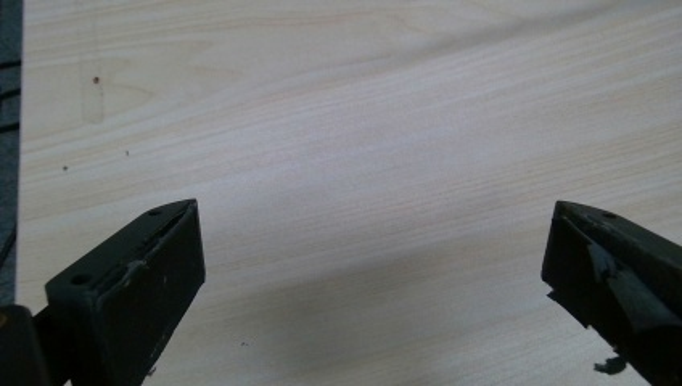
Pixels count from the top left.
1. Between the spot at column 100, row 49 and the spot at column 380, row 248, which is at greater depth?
The spot at column 100, row 49.
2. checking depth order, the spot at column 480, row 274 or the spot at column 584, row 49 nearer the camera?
The spot at column 480, row 274.
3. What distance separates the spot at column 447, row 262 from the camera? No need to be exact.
15 centimeters.
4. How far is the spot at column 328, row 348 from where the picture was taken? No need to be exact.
14 centimeters.
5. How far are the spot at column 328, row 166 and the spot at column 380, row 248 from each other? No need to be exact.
4 centimeters.
